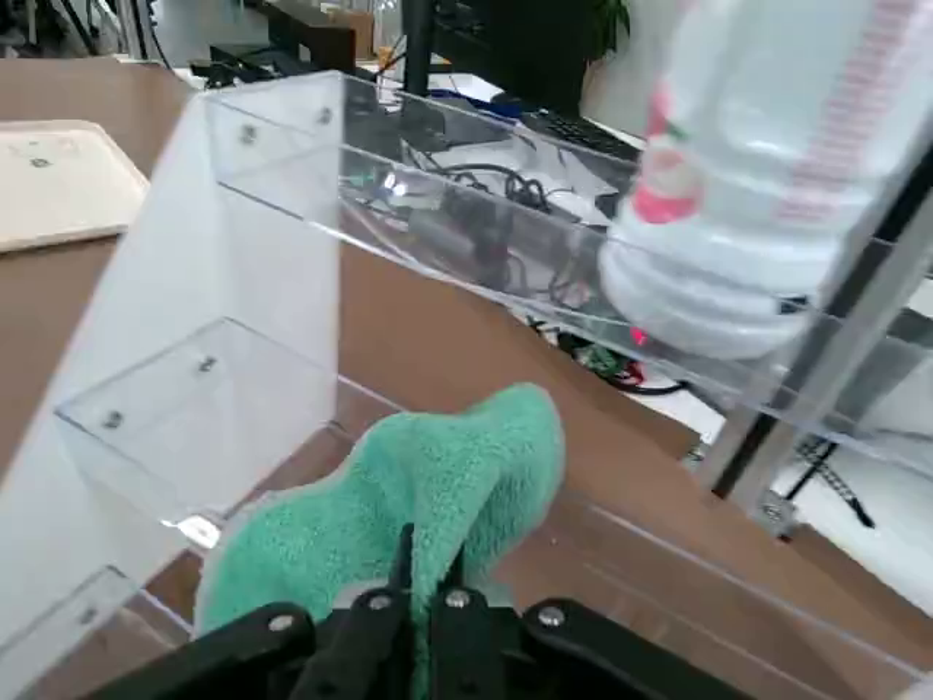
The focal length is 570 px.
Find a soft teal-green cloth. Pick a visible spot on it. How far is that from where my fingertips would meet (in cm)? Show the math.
Where the fingertips would meet: pixel (437, 550), depth ≈ 15.6 cm
Soft teal-green cloth: pixel (474, 474), depth ≈ 14.2 cm
Forward = object depth - fingertip depth = 14.2 - 15.6 = -1.4 cm
Right of the fingertips ≈ 1.0 cm
Down from the fingertips ≈ -2.4 cm
Total distance = sqrt(forward^2 + right^2 + down^2) = sqrt((-1.4)^2 + 1.0^2 + (-2.4)^2) = 3.0 cm
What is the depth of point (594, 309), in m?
0.17
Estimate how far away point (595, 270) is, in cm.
16.8
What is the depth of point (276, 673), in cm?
9.7
